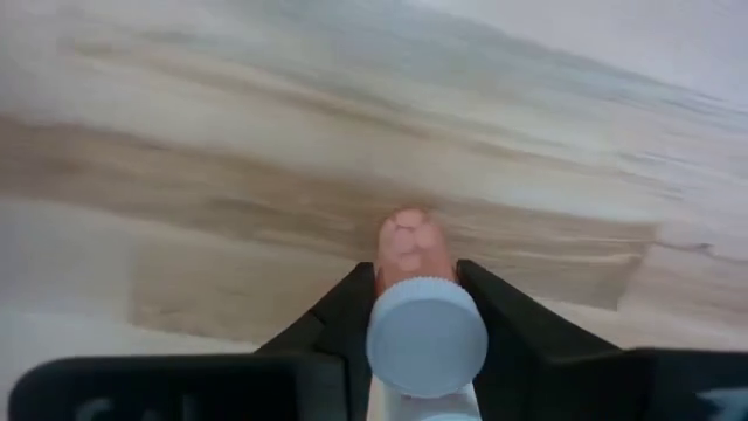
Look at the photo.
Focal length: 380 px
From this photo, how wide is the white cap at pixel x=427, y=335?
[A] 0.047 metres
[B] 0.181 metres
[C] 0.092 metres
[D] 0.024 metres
D
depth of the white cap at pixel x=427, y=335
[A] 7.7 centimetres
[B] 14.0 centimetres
A
